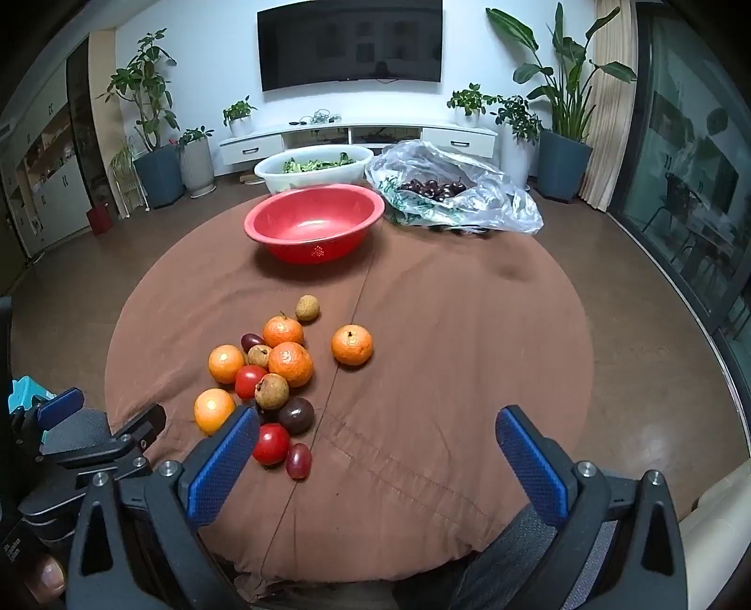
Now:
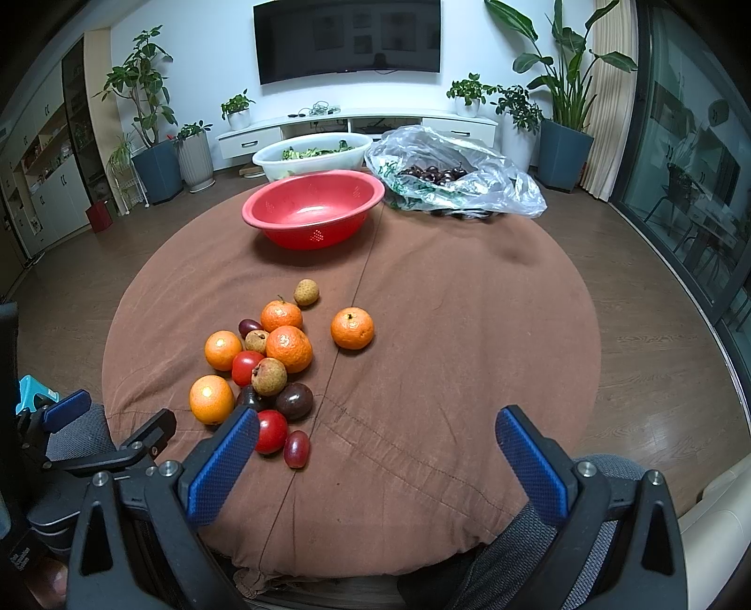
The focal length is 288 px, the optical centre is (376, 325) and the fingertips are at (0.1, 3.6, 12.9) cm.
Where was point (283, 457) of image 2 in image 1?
[285, 468]
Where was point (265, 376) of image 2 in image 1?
[269, 391]
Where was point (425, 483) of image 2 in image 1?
[420, 494]
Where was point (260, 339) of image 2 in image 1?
[262, 354]
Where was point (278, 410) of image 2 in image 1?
[280, 424]
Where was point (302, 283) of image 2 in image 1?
[303, 299]
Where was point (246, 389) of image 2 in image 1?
[249, 403]
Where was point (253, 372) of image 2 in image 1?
[257, 387]
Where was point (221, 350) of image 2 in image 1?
[225, 364]
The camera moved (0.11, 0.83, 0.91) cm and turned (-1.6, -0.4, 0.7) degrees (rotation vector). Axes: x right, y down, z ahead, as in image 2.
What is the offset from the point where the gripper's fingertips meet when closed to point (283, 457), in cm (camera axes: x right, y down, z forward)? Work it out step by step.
Same point in image 1: (285, 468)
Lens distortion: too large to triangulate
Depth ≈ 18.5 cm
Right of the camera ≈ -6.7 cm
Down from the camera ≈ 9.6 cm
From the fingertips = (right, down, depth) - fingertips = (-6.7, 9.6, 18.5) - (0.1, 3.6, 12.9) = (-6.8, 6.0, 5.6) cm
If I closed now, would that point be between the fingertips? no
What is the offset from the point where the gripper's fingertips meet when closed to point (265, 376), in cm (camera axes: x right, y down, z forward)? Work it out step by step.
Same point in image 1: (269, 391)
Lens distortion: small
Without the rotation = (269, 391) rotated by (1.6, 0.4, -0.7) degrees = (273, 384)
Parallax in x = 273 - 265 = 8 px, too small to triangulate
Depth ≈ 19.0 cm
Right of the camera ≈ -7.8 cm
Down from the camera ≈ 3.6 cm
From the fingertips = (right, down, depth) - fingertips = (-7.8, 3.6, 19.0) - (0.1, 3.6, 12.9) = (-7.9, 0.0, 6.1) cm
If I closed now, would that point be between the fingertips? no
